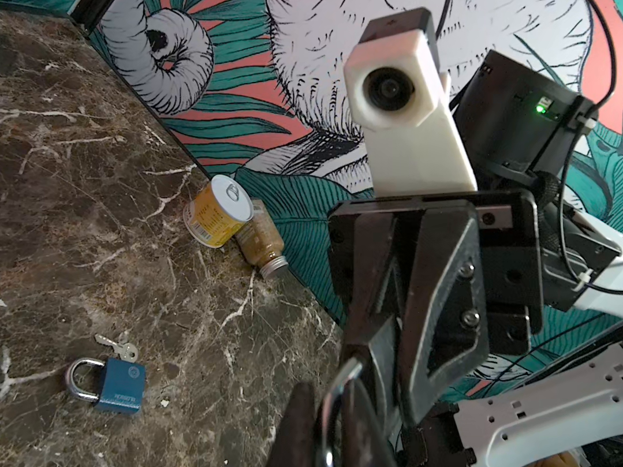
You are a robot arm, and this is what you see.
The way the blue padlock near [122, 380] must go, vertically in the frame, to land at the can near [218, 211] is up.
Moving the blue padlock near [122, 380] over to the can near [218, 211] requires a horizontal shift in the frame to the right.
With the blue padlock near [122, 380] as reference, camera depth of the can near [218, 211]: farther.
